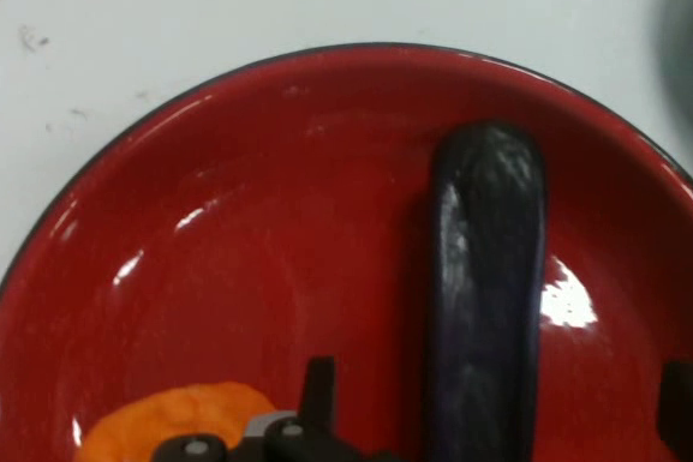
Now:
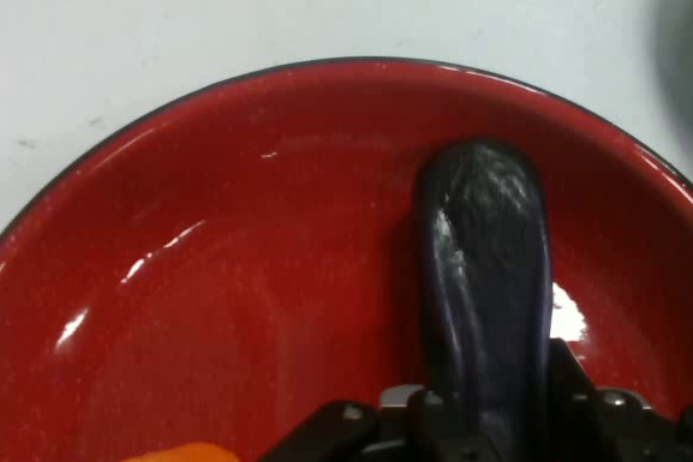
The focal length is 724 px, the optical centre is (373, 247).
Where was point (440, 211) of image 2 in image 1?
[451, 187]
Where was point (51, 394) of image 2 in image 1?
[100, 337]
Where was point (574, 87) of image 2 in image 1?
[582, 77]
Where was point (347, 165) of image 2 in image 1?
[370, 142]
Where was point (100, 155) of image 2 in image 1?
[150, 125]
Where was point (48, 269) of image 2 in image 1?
[101, 226]
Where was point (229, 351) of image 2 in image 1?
[259, 305]
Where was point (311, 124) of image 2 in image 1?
[339, 103]
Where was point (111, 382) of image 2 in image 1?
[153, 329]
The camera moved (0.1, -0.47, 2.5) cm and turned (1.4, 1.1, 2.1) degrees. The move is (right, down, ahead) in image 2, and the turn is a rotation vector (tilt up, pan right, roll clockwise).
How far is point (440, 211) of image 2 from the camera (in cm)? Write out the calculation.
In image 1: (451, 187)
Lens distortion: small
With the camera's turn undone = (451, 187) rotated by (-1.4, -1.1, -2.1) degrees = (435, 202)
Parallax in y = 202 − 211 = -9 px, too small to triangulate
Estimated depth ≈ 20.5 cm
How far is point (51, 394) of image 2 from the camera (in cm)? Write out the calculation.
In image 1: (100, 337)
Lens distortion: small
With the camera's turn undone = (100, 337) rotated by (-1.4, -1.1, -2.1) degrees = (87, 366)
Parallax in x = 87 − 51 = 36 px
Pixels from centre = 87 − 373 = -286 px
Depth = (focal length × move right − pixels from centre × move ahead) / parallax = (724 × 0.1 − (-286) × 2.5) / 36 = (72.4 − (-715)) / 36 = 787.4 / 36 = 21.9 cm
